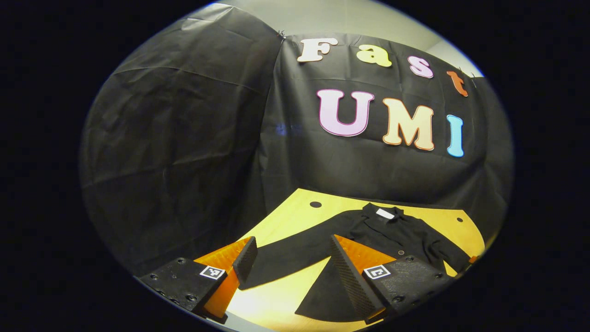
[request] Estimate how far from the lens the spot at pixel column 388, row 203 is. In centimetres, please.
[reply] ~66.9 centimetres
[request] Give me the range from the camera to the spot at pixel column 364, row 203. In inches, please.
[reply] ~24.0 inches
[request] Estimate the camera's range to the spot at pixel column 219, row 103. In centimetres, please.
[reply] ~50.4 centimetres
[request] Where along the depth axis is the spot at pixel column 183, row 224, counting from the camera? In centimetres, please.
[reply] ~39.1 centimetres
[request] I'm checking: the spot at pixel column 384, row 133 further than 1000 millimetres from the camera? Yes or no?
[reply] no
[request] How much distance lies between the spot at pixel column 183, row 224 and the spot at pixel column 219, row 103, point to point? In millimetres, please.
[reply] ~570 millimetres
